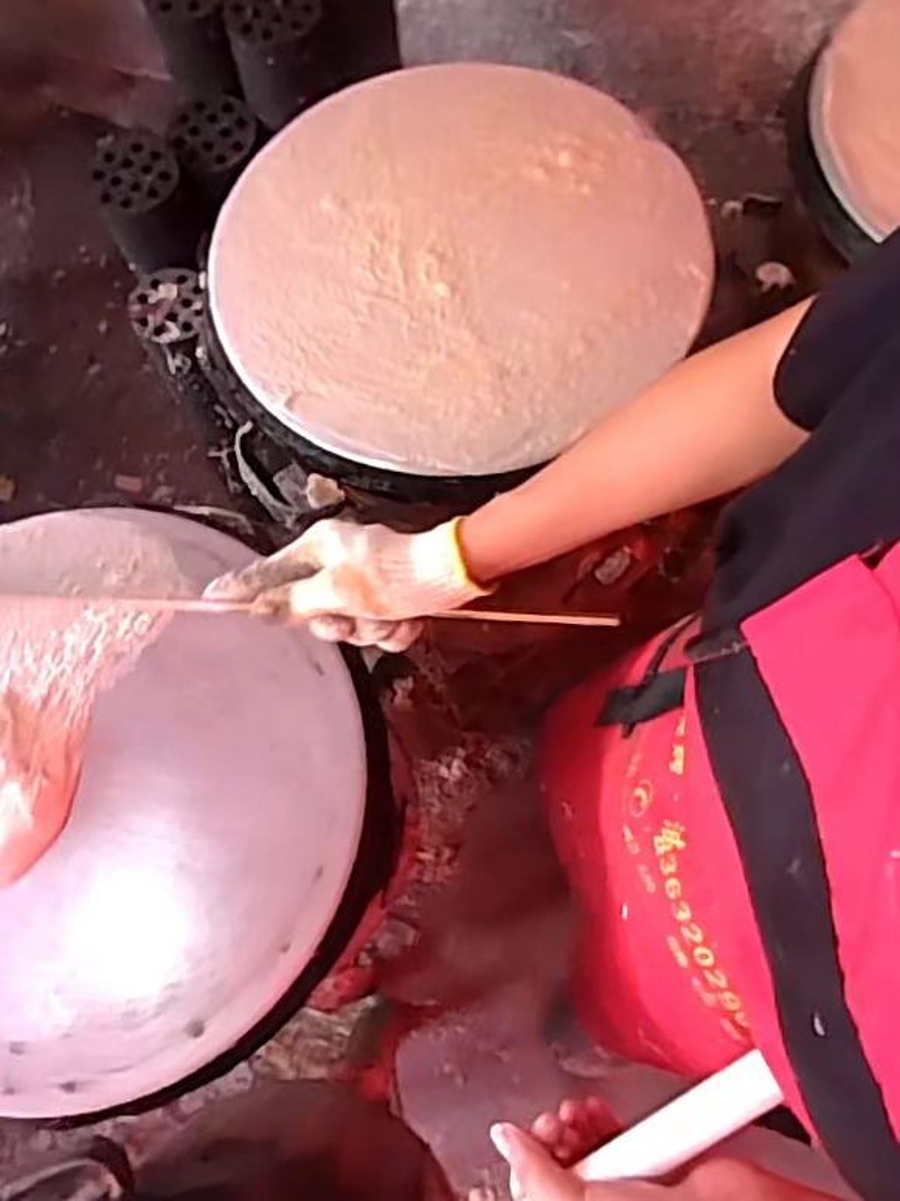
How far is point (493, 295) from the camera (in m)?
0.664
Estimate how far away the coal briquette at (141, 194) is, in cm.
99.3
